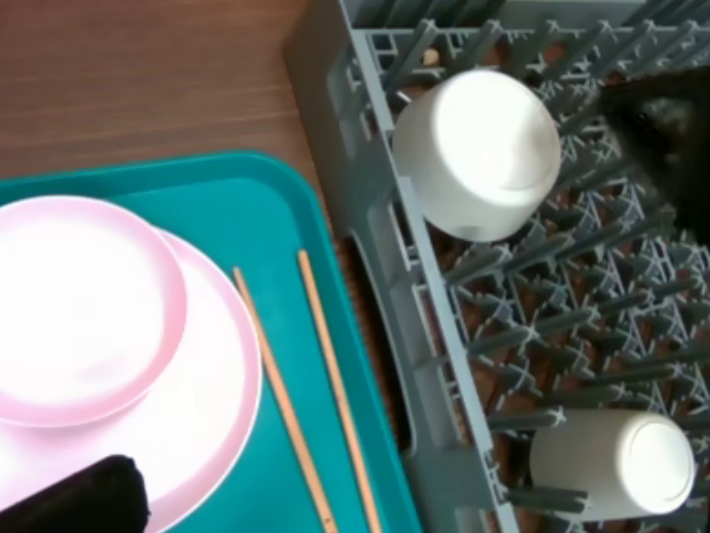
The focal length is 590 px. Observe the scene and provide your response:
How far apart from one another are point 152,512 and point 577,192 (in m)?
0.392

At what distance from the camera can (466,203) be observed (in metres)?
0.371

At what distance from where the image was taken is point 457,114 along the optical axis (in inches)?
14.56

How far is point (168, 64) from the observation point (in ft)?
1.412

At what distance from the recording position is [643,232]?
486mm

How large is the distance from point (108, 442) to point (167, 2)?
0.989 feet

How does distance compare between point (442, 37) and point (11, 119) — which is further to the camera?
point (442, 37)

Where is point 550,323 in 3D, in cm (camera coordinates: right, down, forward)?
(14.2, 4.2, 41.7)

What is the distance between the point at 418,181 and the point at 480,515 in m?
0.205

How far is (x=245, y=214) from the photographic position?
1.353 feet

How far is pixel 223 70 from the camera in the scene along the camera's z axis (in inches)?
17.37

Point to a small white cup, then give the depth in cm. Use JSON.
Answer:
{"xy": [614, 464], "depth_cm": 31.7}

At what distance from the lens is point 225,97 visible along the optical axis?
0.436 metres

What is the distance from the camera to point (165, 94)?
42.4 cm

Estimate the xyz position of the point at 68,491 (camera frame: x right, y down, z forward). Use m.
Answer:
(-0.037, 0.030, 0.082)

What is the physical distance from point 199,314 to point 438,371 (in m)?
0.152

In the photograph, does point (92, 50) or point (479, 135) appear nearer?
point (479, 135)

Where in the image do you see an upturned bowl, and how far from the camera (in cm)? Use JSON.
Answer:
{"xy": [52, 305], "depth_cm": 36.0}

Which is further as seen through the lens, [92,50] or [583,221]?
[583,221]
